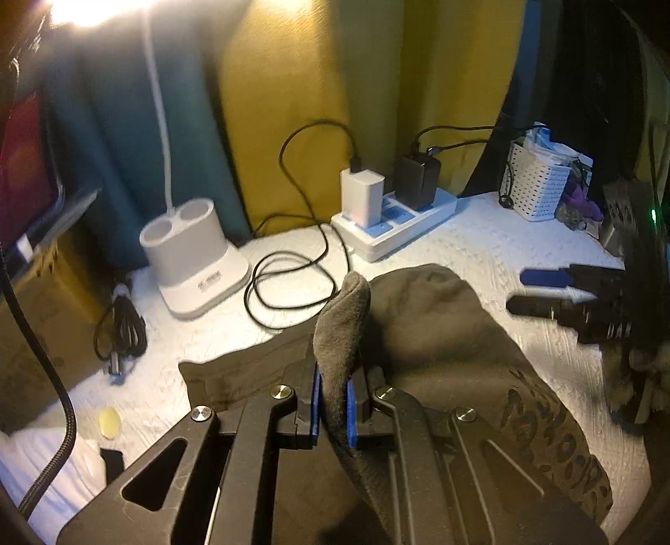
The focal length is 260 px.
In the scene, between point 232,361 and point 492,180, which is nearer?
point 232,361

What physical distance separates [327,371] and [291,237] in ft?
0.80

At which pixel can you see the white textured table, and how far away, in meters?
[461, 235], 0.317 meters

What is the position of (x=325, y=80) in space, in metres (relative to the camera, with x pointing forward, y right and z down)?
(0.178, -0.007, -0.172)

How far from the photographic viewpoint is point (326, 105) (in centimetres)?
20.2

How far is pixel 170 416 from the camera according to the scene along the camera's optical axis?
0.16 metres

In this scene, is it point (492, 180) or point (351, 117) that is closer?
point (351, 117)

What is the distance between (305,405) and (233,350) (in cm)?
15.3

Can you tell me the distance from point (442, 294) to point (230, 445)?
0.534ft

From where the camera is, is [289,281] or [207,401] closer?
[207,401]

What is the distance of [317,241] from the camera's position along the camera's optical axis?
30.9cm

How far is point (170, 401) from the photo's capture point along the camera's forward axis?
166mm

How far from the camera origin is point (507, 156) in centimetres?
33.5

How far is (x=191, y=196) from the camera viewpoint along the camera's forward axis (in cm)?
23.7

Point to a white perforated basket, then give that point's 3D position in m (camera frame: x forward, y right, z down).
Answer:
(538, 180), at (0.293, 0.326, -0.154)

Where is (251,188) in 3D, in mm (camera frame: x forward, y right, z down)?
(269, -93, -101)

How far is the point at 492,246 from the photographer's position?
11.80 inches

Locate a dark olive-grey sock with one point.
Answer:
(440, 336)

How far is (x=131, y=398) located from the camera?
160 mm

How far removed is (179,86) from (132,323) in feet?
0.75

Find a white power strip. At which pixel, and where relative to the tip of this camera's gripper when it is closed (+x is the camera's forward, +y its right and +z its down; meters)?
(394, 222), offset (0.160, 0.071, -0.099)
